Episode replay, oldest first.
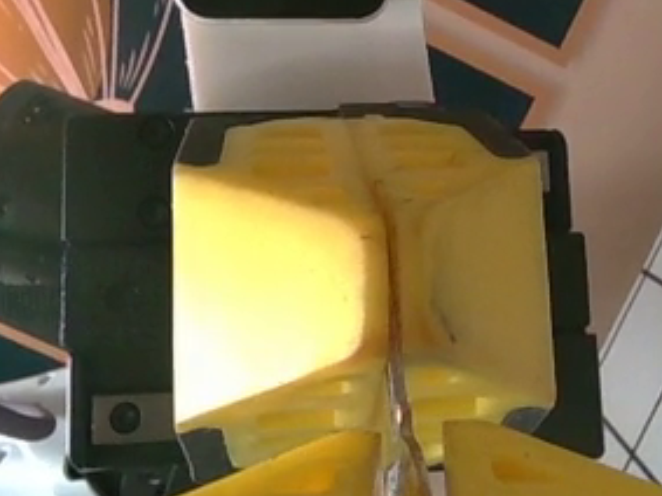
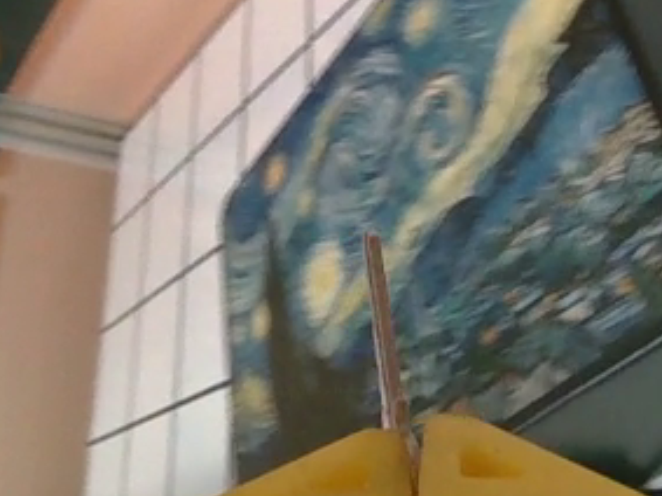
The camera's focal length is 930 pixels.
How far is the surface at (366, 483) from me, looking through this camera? Around 3.2 inches
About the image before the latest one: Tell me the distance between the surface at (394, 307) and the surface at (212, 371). Around 1.1 inches
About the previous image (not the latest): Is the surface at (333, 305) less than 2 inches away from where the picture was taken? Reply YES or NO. NO
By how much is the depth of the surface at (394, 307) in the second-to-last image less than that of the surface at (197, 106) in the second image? 26.5 inches
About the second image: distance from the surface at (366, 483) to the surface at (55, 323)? Around 35.7 inches
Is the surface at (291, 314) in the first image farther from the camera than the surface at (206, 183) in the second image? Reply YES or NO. NO
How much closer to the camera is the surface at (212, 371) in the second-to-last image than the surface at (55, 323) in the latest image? 32.6 inches
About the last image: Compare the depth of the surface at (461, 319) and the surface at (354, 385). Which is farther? The surface at (354, 385)
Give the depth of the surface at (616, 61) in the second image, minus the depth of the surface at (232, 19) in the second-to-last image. 2.0 inches
